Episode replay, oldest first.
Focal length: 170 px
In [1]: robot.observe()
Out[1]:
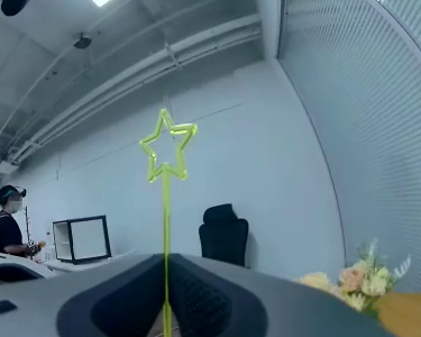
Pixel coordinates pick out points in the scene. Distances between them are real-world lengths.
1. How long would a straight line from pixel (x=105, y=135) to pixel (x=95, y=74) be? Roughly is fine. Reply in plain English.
Around 1.1 m.
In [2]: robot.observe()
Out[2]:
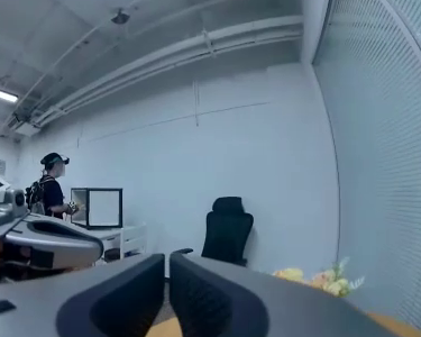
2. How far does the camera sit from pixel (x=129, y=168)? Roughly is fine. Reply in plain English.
Its depth is about 2.3 m.
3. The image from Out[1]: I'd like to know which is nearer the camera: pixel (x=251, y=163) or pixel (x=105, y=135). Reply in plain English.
The nearer one is pixel (x=251, y=163).
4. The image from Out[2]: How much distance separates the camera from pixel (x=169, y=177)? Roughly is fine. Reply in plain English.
Estimated at 2.1 m.
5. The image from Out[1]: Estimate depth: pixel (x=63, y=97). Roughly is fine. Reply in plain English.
It's about 2.2 m away.
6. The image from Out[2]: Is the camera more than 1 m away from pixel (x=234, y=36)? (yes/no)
Yes
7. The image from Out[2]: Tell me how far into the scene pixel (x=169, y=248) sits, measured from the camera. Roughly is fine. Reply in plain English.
Approximately 2.0 m.
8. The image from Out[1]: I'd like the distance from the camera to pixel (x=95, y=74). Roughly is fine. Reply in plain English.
2.1 m.
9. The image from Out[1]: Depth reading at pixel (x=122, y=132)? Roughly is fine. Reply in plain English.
Close to 2.2 m.
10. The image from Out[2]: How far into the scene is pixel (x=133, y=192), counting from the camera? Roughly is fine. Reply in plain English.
That's 2.2 m.
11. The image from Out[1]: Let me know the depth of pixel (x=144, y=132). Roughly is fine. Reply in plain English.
Somewhere near 2.1 m.
